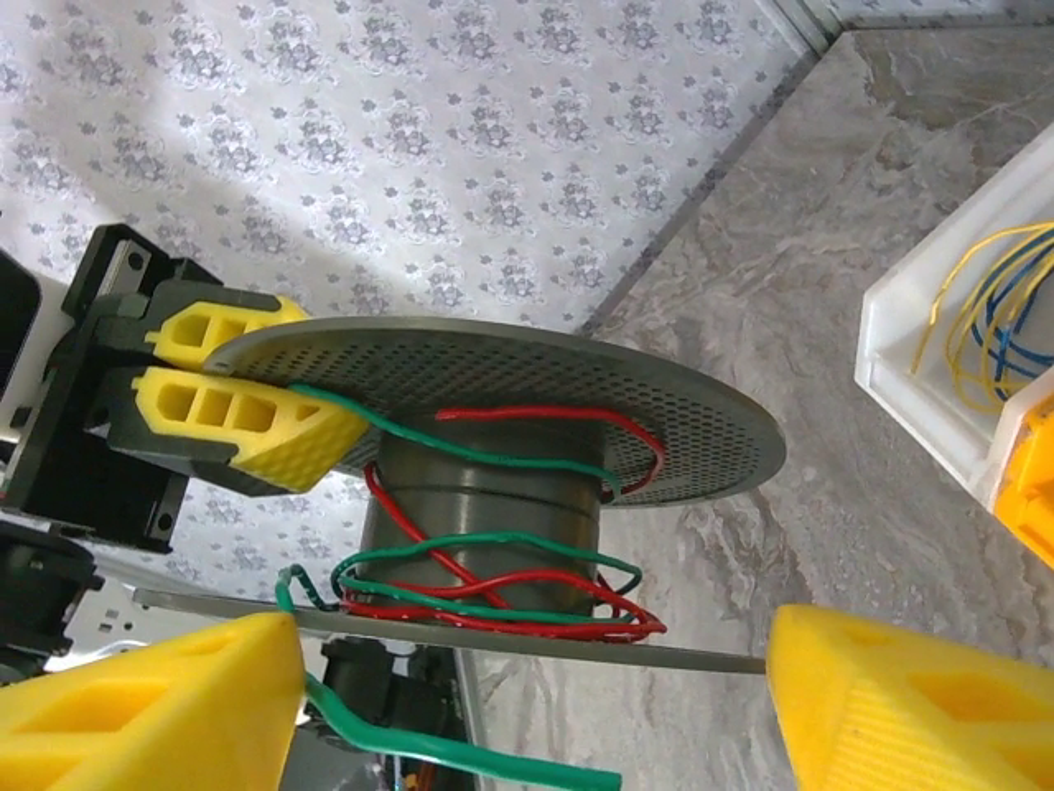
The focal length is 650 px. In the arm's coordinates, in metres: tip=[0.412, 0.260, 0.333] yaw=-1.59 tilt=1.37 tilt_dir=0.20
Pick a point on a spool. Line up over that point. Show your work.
Spool: at (480, 513)
Going straight down, the gripper lands: below the picture
Gap right in the picture ≈ -0.056 m
Gap up in the picture ≈ 0.072 m
Picture right, in the arm's axes = (cos(yaw), sin(yaw)) = (cos(-1.59), sin(-1.59)) = (-0.019, -1.000)
Picture up, in the arm's axes = (-sin(yaw), cos(yaw)) = (1.000, -0.019)
Move = gap right × picture right + gap up × picture up = -0.056 × (-0.019, -1.000) + 0.072 × (1.000, -0.019) = (0.073, 0.055) m
Target = tip + move = (0.412, 0.260) + (0.073, 0.055) = (0.485, 0.315) m
Distance to move = √(0.073² + 0.055²) = 0.091 m
Lined up before moving (within 0.02 m)? 0.091 ≥ 0.02, so no
